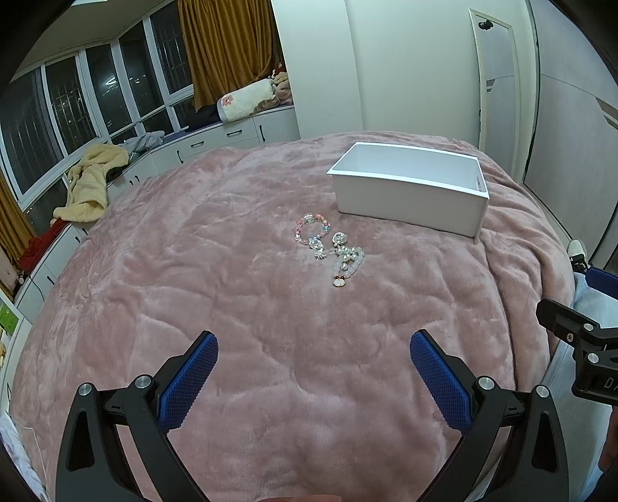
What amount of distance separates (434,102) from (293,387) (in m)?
1.63

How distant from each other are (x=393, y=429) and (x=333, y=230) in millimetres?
349

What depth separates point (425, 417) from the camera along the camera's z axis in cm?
20.9

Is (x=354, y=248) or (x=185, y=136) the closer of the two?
(x=354, y=248)

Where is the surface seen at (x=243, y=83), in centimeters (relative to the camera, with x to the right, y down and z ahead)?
(-61.2, -167.0, 163.4)

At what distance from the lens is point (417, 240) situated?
1.251 ft

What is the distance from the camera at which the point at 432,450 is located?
0.589 ft

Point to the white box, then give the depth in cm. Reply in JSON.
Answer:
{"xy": [409, 197], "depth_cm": 37.3}

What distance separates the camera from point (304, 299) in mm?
349

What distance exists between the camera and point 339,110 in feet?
3.75

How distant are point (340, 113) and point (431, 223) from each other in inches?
43.65

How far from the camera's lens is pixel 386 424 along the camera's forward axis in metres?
0.22

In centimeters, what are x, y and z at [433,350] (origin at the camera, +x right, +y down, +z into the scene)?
(5.2, 3.6, 8.7)

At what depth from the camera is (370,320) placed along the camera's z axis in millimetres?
309

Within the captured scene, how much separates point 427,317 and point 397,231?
0.18 meters

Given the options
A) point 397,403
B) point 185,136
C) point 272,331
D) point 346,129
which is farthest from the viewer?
point 185,136

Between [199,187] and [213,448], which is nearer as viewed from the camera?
[213,448]

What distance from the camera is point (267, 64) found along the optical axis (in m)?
1.39
